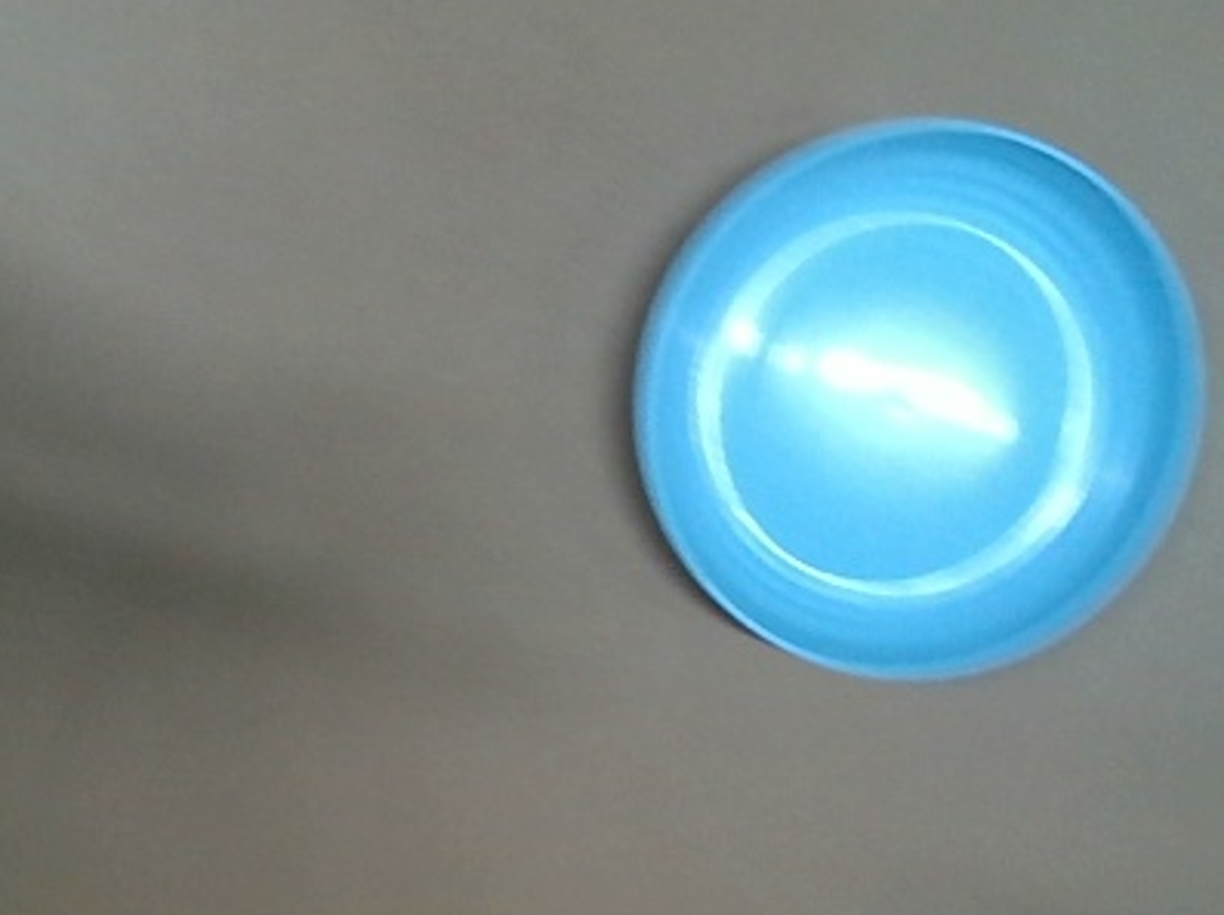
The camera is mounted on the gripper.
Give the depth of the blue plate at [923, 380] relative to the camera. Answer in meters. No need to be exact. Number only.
0.44

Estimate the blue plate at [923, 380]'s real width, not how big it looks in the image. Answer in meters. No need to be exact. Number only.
0.20

